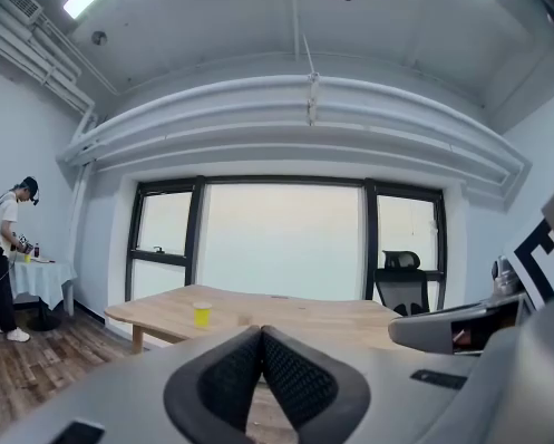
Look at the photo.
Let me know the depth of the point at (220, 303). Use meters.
That's 0.778 m.
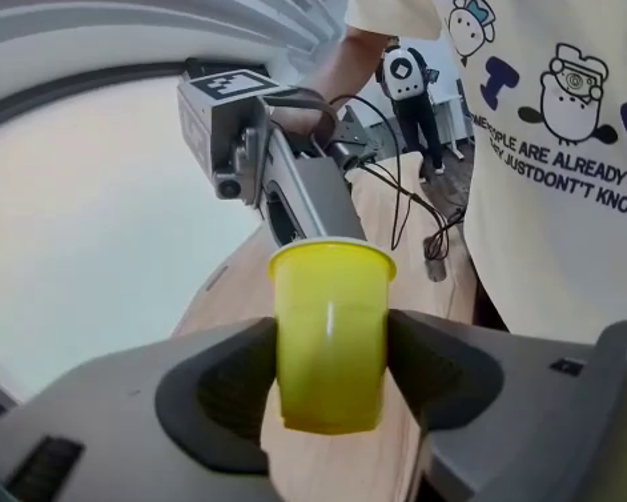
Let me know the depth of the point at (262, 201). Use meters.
That's 0.162 m.
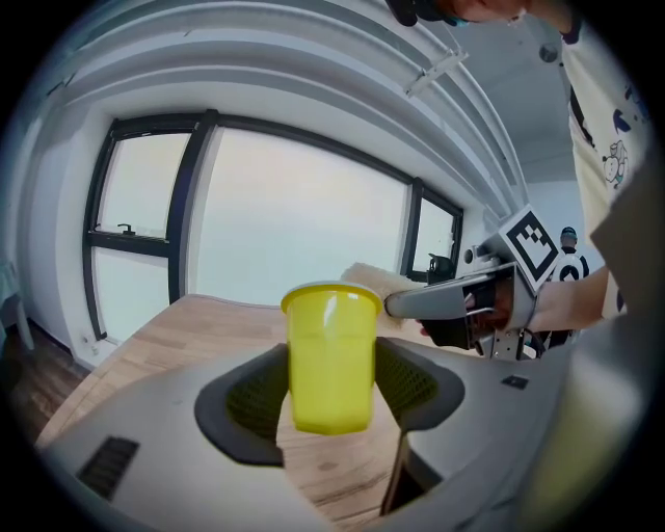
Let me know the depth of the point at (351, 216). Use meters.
That's 1.072 m.
